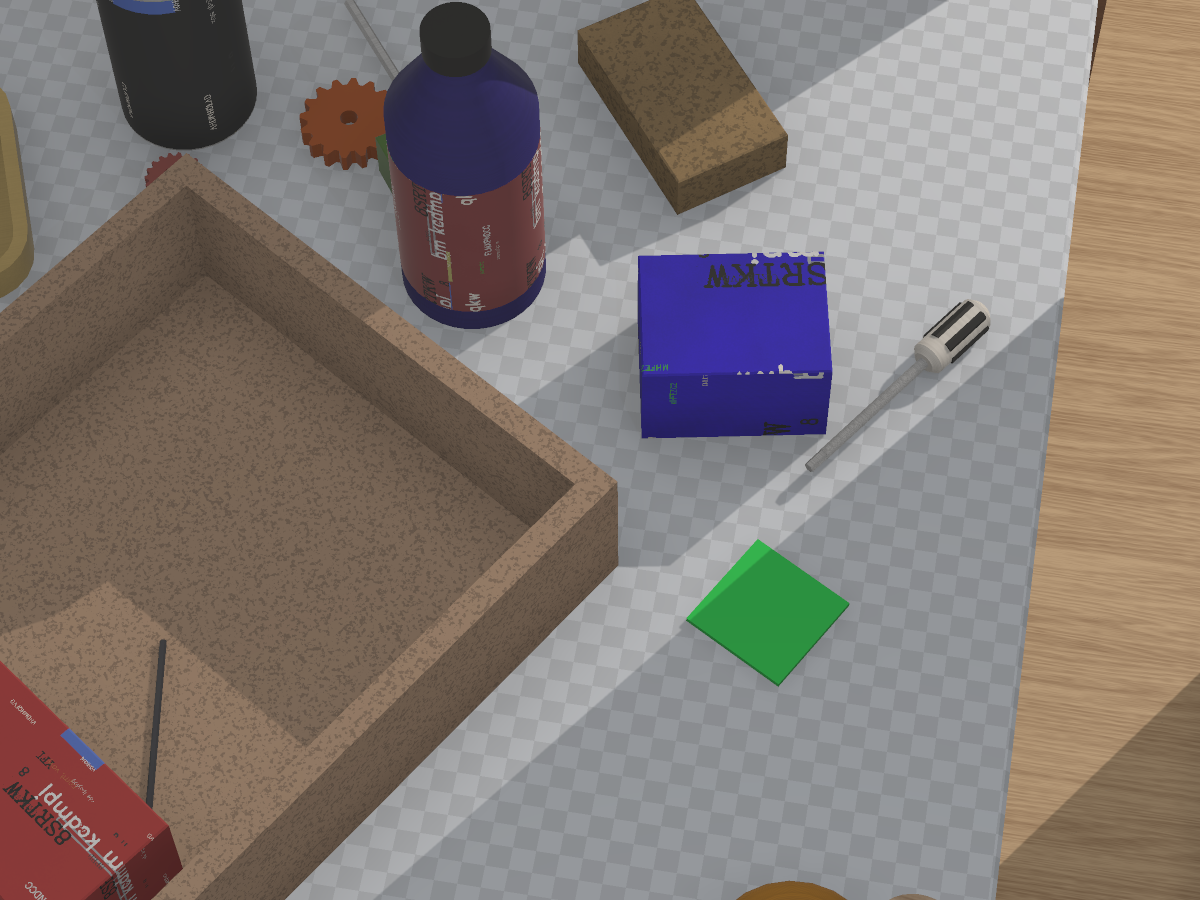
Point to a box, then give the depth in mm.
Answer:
[733, 345], 1346 mm

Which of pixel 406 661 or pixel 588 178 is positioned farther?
pixel 588 178

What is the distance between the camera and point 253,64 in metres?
1.496

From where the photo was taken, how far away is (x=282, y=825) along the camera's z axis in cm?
122.1

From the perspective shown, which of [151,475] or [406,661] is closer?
[406,661]

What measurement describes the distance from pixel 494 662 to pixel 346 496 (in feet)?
0.389

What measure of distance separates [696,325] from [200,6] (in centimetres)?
26.9

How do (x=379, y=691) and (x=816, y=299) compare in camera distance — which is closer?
(x=379, y=691)

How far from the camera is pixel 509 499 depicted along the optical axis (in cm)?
135.4

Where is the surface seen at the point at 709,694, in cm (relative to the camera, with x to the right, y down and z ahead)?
(4.8, 10.6, 132.0)

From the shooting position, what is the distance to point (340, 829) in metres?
1.276

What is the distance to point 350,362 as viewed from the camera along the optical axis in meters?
1.375

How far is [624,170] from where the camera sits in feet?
4.795

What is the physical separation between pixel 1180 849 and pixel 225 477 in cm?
102.3

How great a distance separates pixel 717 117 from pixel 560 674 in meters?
0.290

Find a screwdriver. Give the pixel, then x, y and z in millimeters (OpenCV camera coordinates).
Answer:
[928, 358], at (150, -42, 1389)

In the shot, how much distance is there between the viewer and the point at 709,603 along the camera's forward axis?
134.0cm

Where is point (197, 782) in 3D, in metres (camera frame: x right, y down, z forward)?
(-0.172, 0.142, 1.298)

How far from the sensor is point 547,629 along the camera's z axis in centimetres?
133.0
